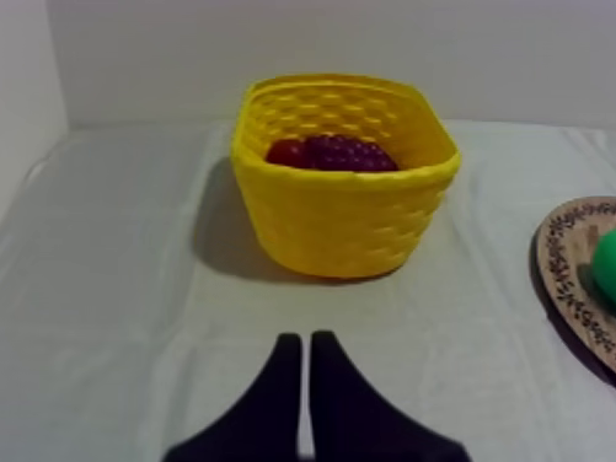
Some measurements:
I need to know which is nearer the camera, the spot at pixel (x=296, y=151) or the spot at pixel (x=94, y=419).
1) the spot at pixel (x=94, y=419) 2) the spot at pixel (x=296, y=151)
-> 1)
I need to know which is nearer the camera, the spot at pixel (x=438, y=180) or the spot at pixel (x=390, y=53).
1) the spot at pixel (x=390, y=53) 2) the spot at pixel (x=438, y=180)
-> 2)
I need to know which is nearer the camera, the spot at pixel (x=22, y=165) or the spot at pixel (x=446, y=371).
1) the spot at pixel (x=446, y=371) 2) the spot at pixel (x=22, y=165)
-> 1)
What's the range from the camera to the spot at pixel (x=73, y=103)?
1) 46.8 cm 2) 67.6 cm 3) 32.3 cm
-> 2)
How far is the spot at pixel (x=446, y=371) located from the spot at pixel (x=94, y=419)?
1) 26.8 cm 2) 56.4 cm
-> 1)
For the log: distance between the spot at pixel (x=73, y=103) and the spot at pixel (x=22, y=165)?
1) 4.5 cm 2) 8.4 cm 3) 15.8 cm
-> 3)
